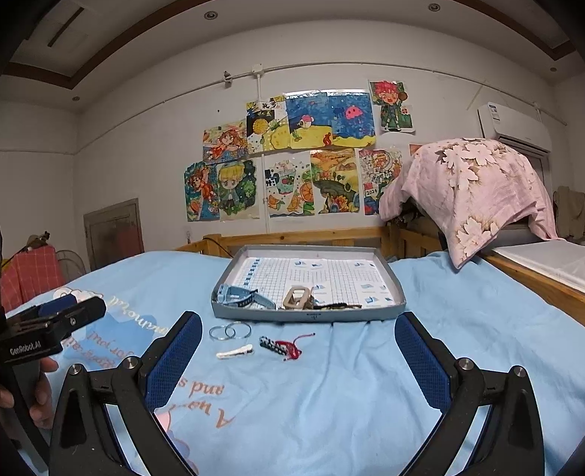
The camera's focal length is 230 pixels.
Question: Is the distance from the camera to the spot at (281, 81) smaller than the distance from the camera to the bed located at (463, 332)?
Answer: no

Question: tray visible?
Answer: yes

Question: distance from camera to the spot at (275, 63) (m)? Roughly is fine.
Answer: 1.18 metres

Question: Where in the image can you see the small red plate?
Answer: can't see any small red plate

